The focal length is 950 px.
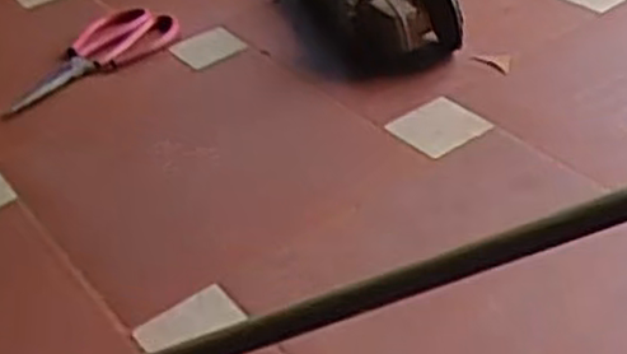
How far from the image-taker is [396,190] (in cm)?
79.0

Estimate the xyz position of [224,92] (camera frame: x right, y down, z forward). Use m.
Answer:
(-0.089, -0.085, 0.954)

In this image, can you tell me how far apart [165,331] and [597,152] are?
38.1cm

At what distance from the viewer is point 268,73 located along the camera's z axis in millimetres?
976

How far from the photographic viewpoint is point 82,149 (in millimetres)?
905

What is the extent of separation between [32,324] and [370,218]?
269mm

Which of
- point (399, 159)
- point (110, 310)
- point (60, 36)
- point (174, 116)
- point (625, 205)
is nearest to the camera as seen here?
point (625, 205)

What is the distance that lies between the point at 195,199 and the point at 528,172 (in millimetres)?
282

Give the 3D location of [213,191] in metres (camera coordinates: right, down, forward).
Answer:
(-0.087, 0.013, 0.831)

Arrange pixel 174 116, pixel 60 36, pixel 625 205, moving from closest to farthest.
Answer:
pixel 625 205 < pixel 174 116 < pixel 60 36

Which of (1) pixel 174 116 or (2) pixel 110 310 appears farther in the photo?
(1) pixel 174 116

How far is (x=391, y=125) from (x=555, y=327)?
286 millimetres

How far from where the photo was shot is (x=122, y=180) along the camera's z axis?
84.9 cm

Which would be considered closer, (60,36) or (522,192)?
(522,192)

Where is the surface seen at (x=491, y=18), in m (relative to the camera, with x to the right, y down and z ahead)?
(0.186, -0.166, 0.985)

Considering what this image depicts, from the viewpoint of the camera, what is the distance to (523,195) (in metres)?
0.758

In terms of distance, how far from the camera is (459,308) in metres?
0.673

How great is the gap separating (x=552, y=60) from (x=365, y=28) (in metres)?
0.185

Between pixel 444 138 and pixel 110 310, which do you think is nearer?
pixel 110 310

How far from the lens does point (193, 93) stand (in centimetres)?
96.3

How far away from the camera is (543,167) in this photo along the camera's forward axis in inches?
30.80

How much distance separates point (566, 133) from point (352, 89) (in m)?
0.213

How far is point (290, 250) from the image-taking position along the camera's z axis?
2.448 ft
